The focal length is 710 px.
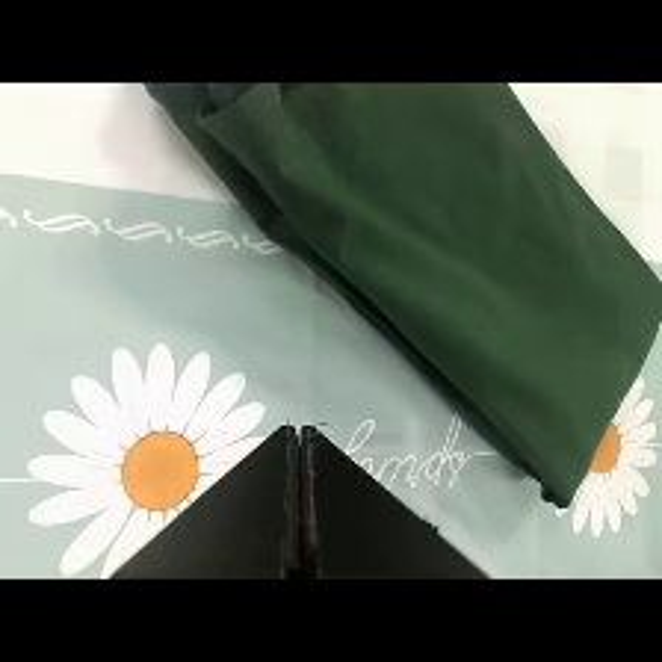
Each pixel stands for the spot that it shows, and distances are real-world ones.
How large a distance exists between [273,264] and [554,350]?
188 millimetres

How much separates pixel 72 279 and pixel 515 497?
30.1 centimetres

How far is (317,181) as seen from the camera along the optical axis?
0.353 meters

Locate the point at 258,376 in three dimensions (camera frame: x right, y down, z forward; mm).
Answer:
(-25, 17, 361)

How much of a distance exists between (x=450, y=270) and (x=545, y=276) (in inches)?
3.09

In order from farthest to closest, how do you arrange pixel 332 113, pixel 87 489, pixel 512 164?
pixel 512 164, pixel 332 113, pixel 87 489

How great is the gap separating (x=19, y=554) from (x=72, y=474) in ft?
0.128

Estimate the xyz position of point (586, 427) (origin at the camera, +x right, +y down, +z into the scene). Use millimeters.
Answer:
(173, 53, 441)

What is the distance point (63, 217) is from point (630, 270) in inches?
14.33

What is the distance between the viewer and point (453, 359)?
0.398m

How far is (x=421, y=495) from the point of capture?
41.3 cm

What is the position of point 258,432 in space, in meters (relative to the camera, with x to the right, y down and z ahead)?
(-0.025, 0.046, 0.361)

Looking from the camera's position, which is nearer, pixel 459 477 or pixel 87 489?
pixel 87 489

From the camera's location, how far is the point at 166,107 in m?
0.332

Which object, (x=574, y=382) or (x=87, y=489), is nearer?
(x=87, y=489)

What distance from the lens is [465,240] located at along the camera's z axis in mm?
411

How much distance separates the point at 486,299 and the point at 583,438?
111 mm

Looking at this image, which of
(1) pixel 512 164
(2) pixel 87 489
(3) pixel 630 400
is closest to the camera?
(2) pixel 87 489

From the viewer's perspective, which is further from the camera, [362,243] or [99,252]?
[362,243]

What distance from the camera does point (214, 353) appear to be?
1.145 feet

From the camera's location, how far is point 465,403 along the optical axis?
0.426 meters

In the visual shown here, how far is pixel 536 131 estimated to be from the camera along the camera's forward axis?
0.443 m

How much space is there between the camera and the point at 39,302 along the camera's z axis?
308mm
